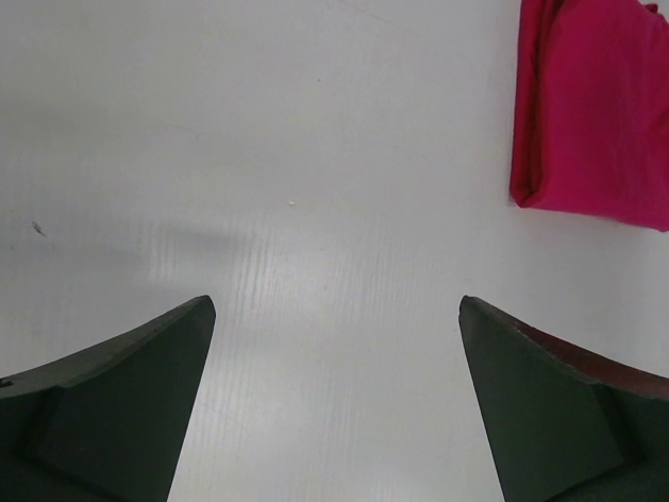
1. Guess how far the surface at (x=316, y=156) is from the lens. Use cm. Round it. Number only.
27
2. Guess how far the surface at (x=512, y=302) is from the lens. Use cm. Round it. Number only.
37
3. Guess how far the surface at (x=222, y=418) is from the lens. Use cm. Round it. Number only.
25
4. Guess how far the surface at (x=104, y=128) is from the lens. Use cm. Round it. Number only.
21
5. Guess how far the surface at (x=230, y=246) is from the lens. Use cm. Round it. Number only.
25
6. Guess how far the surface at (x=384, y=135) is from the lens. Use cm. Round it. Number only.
29
